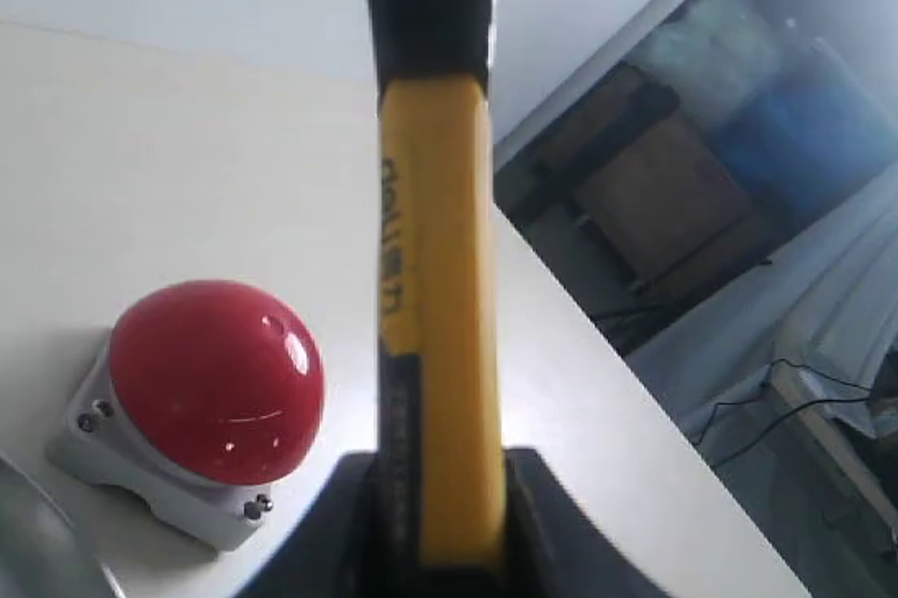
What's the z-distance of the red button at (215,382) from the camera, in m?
0.285 m
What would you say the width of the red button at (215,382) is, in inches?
3.3 in
